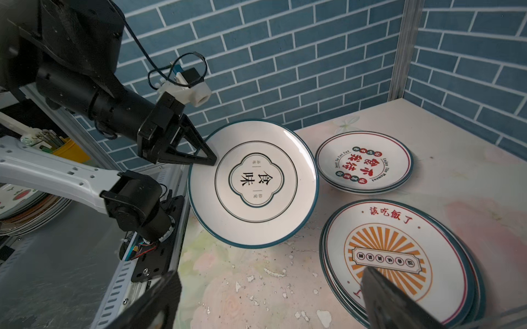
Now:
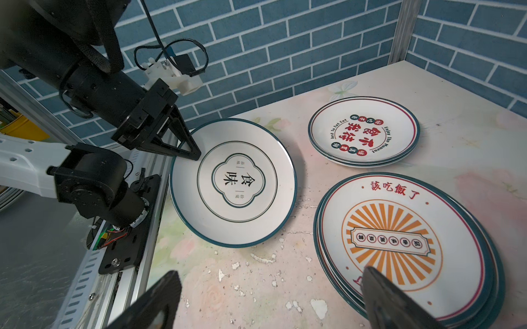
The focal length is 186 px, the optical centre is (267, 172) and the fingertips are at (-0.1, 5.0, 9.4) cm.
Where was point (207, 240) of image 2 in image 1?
[225, 241]
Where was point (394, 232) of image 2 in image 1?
[389, 252]
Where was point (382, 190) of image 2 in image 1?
[379, 215]
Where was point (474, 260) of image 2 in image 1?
[458, 278]
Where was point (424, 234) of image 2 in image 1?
[416, 254]
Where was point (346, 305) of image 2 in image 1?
[348, 316]
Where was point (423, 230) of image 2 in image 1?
[415, 251]
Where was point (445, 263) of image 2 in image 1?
[434, 280]
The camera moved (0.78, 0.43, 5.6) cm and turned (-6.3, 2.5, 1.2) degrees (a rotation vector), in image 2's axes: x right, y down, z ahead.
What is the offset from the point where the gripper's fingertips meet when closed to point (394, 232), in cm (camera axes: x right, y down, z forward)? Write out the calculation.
In image 1: (389, 252)
Lens distortion: small
Without the rotation = (389, 252) rotated by (6.3, -2.5, -1.2) degrees = (375, 225)
Shift in x = 375 − 394 = -19 px
Pixels from centre = 375 − 267 = 108 px
Depth = (focal length × move right − pixels from centre × move ahead) ÷ shift = (186 × 0.78 − 108 × 5.6) ÷ (-19) = (145.08 − 604.8) ÷ (-19) = -459.72 ÷ (-19) = 24.2 cm
Right of the camera ≈ 16.4 cm
Down from the camera ≈ 7.3 cm
From the fingertips = (right, down, depth) − fingertips = (16.4, 7.3, 24.2) − (-0.1, 5.0, 9.4) = (16.5, 2.3, 14.8) cm
Is that point where the fingertips would close? no
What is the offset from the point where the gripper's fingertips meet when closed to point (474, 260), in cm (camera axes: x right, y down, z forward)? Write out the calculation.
In image 1: (458, 278)
Lens distortion: small
Without the rotation = (458, 278) rotated by (6.3, -2.5, -1.2) degrees = (435, 245)
Shift in x = 435 − 474 = -39 px
Pixels from centre = 435 − 267 = 168 px
Depth = (focal length × move right − pixels from centre × move ahead) ÷ shift = (186 × 0.78 − 168 × 5.6) ÷ (-39) = (145.08 − 940.8) ÷ (-39) = -795.72 ÷ (-39) = 20.4 cm
Right of the camera ≈ 22.8 cm
Down from the camera ≈ 9.0 cm
From the fingertips = (right, down, depth) − fingertips = (22.8, 9.0, 20.4) − (-0.1, 5.0, 9.4) = (22.9, 4.0, 11.0) cm
Is that point where the fingertips would close? no
